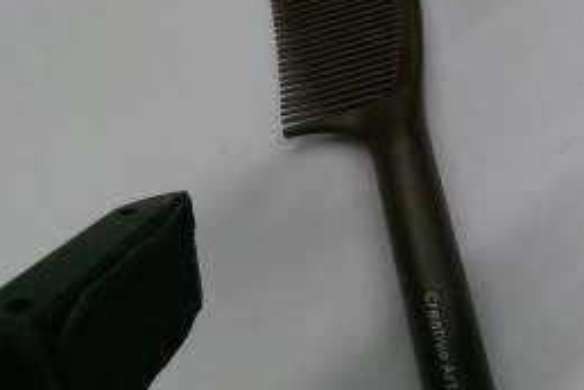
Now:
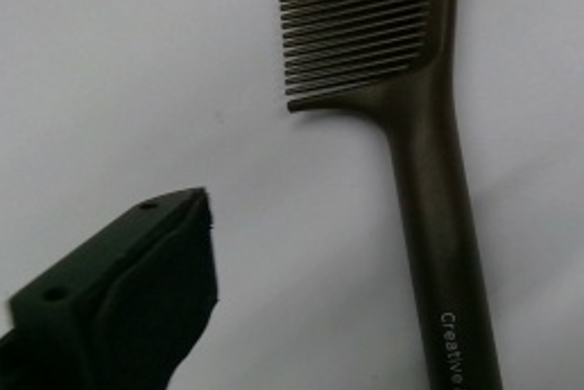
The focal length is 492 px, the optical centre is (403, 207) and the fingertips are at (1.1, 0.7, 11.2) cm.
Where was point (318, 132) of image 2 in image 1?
[311, 158]
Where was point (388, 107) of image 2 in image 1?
[369, 126]
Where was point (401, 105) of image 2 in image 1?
[381, 122]
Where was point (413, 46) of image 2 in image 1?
[388, 78]
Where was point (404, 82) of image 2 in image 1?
[382, 104]
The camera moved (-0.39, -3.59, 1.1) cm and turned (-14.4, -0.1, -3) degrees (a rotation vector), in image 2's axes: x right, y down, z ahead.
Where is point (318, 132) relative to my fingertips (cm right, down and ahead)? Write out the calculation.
Same point in image 1: (311, 158)
Lens distortion: small
Without the rotation = (311, 158) rotated by (14.4, 0.1, 3) degrees = (313, 22)
Shift in y = 22 − 132 = -110 px
Pixels from centre = 22 − 207 = -185 px
Depth = (focal length × move down − pixels from centre × move ahead) ÷ shift = (492 × (-3.59) − (-185) × 1.1) ÷ (-110) = (-1766.28 − (-203.5)) ÷ (-110) = -1562.78 ÷ (-110) = 14.2 cm
Right of the camera = (x − centre x) × depth ÷ focal length = (318 − 403) × 14.2 ÷ 492 = -2.5 cm
Down from the camera = (y − centre y) × depth ÷ focal length = (132 − 207) × 14.2 ÷ 492 = -2.2 cm
From the fingertips = (right, down, depth) − fingertips = (-2.5, -2.2, 14.2) − (1.1, 0.7, 11.2) = (-3.6, -2.9, 3.0) cm
Between the fingers? no
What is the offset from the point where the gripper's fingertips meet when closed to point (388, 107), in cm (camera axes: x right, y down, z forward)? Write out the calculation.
Same point in image 1: (369, 126)
Lens distortion: small
Without the rotation = (369, 126) rotated by (14.4, 0.1, 3) degrees = (375, -11)
Shift in y = -11 − 107 = -118 px
Pixels from centre = -11 − 207 = -218 px
Depth = (focal length × move down − pixels from centre × move ahead) ÷ shift = (492 × (-3.59) − (-218) × 1.1) ÷ (-118) = (-1766.28 − (-239.8)) ÷ (-118) = -1526.48 ÷ (-118) = 12.9 cm
Right of the camera = (x − centre x) × depth ÷ focal length = (388 − 403) × 12.9 ÷ 492 = -0.4 cm
Down from the camera = (y − centre y) × depth ÷ focal length = (107 − 207) × 12.9 ÷ 492 = -2.6 cm
From the fingertips = (right, down, depth) − fingertips = (-0.4, -2.6, 12.9) − (1.1, 0.7, 11.2) = (-1.5, -3.3, 1.7) cm
Between the fingers? no
